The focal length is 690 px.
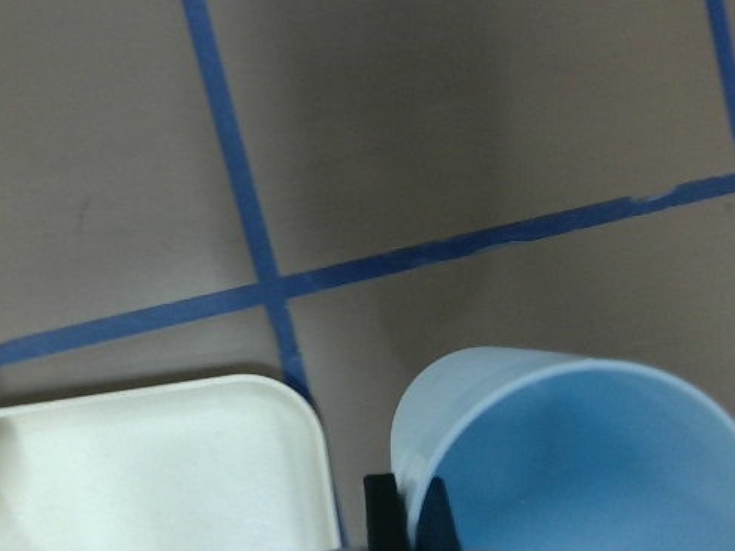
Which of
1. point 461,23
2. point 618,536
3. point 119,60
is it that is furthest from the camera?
point 461,23

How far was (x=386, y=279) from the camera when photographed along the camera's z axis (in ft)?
1.039

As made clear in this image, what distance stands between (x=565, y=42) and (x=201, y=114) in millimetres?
169

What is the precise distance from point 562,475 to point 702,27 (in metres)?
0.235

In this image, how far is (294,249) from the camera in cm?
30.9

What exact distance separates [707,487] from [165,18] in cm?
26.4

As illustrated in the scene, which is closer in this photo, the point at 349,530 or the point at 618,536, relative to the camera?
the point at 618,536

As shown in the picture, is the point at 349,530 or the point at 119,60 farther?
the point at 349,530

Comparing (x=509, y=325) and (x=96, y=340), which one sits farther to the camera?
(x=509, y=325)

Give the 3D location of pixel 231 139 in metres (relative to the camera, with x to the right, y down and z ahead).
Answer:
(-0.060, -0.059, 0.301)

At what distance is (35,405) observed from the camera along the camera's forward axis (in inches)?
11.53

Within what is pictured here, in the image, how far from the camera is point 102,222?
0.969 ft

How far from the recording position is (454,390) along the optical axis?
0.601 feet

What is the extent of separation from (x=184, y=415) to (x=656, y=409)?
19.8cm

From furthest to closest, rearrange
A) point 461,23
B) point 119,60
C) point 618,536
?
point 461,23 → point 119,60 → point 618,536

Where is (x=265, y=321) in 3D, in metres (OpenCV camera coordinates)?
(-0.046, 0.020, 0.309)

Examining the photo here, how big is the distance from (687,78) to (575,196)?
79 millimetres

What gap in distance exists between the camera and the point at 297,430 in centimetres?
31.0

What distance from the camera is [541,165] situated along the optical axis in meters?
0.324

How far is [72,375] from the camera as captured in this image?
298mm

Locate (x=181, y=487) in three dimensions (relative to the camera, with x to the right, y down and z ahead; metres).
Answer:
(-0.082, 0.094, 0.305)

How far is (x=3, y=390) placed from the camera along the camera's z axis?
0.964 feet

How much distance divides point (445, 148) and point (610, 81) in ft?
0.279
